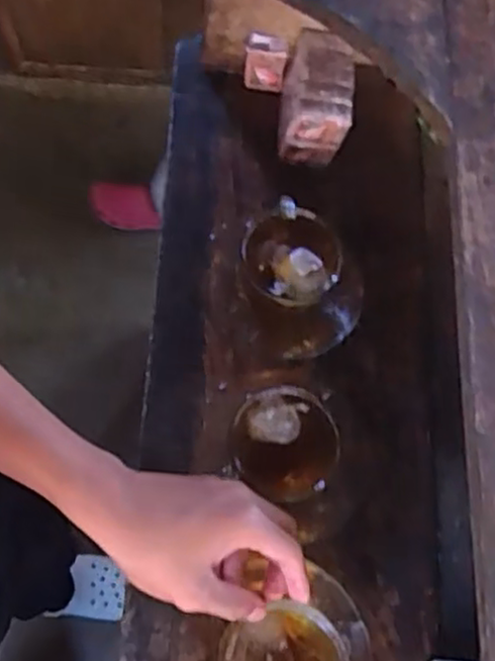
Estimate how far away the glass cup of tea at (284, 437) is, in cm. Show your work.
Opposite edges: (284, 385), (284, 503)
Physical span ≈ 8.8 cm
Span in pixels = 503 - 385 = 118 px
Focal length ≈ 700 px
Depth = focal length · physical span / span in pixels = 700 · 8.8 / 118 = 52.2 cm
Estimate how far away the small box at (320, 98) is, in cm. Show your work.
Opposite edges: (325, 32), (312, 167)
Physical span ≈ 12.4 cm
Span in pixels = √((325 - 312)² + (167 - 32)²) = 136 px
Depth = focal length · physical span / span in pixels = 700 · 12.4 / 136 = 63.8 cm
